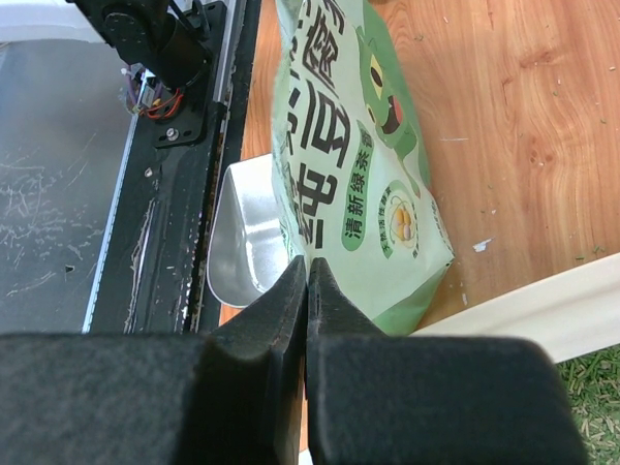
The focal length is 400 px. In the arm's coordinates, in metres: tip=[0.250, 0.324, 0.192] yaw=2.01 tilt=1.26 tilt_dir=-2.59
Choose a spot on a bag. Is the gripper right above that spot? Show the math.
Bag: at (357, 206)
Spot straight below the gripper: (395, 320)
Offset right in the picture: about 0.011 m (measured in the arm's xy plane; from this camera angle, the point appears left of the landing spot)
Offset up in the picture: about 0.033 m
Picture right, in the arm's axes = (cos(yaw), sin(yaw)) = (cos(2.01), sin(2.01)) = (-0.425, 0.905)
Picture up, in the arm's axes = (-sin(yaw), cos(yaw)) = (-0.905, -0.425)
Move = offset right * picture right + offset up * picture up = 0.011 * (-0.425, 0.905) + 0.033 * (-0.905, -0.425) = (-0.035, -0.004) m
Target = tip + move = (0.250, 0.324) + (-0.035, -0.004) = (0.215, 0.320) m
Distance to move = sqrt((-0.035)^2 + (-0.004)^2) = 0.035 m
Lined up (within 0.02 m)? 0.035 >= 0.02, so no
